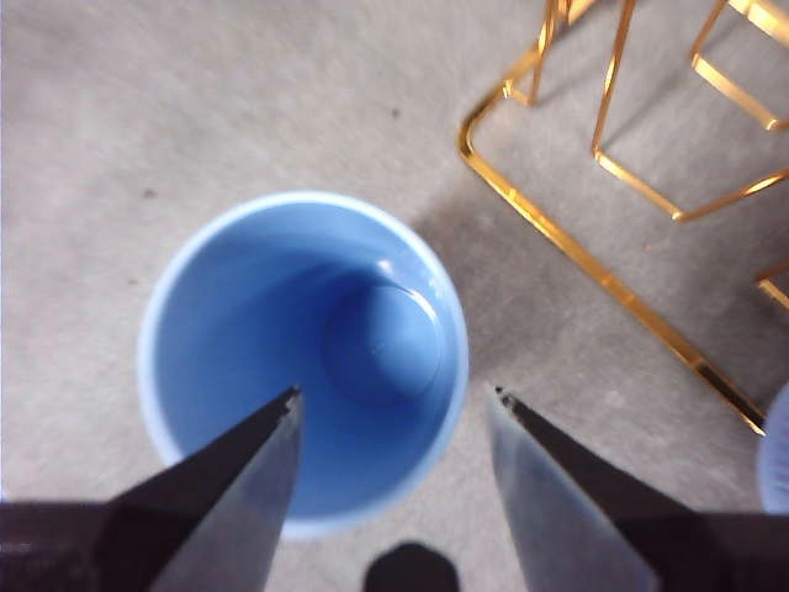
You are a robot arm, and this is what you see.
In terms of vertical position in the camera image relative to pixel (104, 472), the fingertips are further up.
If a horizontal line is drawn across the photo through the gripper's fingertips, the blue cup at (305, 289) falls above it.
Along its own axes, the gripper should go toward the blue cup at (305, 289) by 3.6 centimetres to the left and 0.1 centimetres up.
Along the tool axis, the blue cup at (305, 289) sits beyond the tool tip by 7.5 centimetres.
